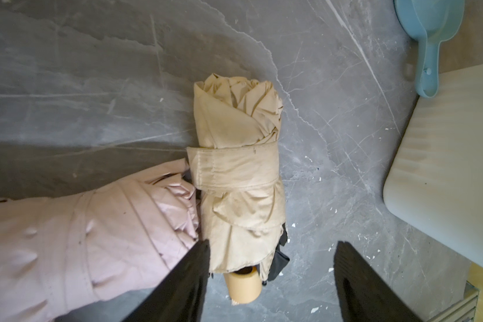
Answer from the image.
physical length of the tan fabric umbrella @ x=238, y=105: 5 inches
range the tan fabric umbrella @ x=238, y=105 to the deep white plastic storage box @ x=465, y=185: 10 inches
